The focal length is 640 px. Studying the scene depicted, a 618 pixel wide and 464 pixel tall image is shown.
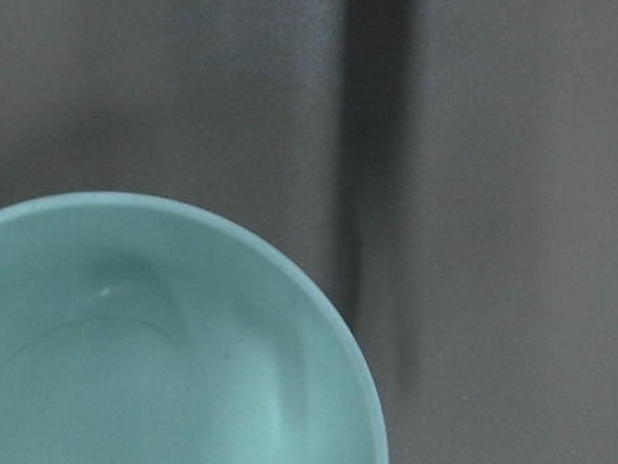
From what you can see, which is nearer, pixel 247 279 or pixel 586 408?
pixel 247 279

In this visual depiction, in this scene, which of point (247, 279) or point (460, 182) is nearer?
point (247, 279)

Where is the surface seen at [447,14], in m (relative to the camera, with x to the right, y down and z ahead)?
(0.046, -0.073, 0.216)

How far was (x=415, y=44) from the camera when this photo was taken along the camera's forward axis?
215 mm

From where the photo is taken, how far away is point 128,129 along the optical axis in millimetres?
209

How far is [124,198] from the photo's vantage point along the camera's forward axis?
0.494 feet

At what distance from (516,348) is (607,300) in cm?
3.6

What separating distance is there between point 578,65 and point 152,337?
16.8cm

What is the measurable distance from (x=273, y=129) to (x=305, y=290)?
0.251 ft

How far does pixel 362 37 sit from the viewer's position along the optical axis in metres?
0.214

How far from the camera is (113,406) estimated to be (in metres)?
0.200

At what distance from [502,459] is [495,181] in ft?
0.306

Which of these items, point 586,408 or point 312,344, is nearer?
point 312,344

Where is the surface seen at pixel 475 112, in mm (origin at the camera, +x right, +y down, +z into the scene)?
(56, -40, 215)

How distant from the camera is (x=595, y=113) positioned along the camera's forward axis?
21.6cm

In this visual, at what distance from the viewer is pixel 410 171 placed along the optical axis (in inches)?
8.37

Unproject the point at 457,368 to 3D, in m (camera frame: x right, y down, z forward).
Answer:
(0.050, 0.046, 0.211)

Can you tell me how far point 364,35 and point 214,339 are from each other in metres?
0.111

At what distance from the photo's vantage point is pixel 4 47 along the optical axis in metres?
0.209

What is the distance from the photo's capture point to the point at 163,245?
0.568 ft

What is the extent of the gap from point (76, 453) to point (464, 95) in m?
0.170
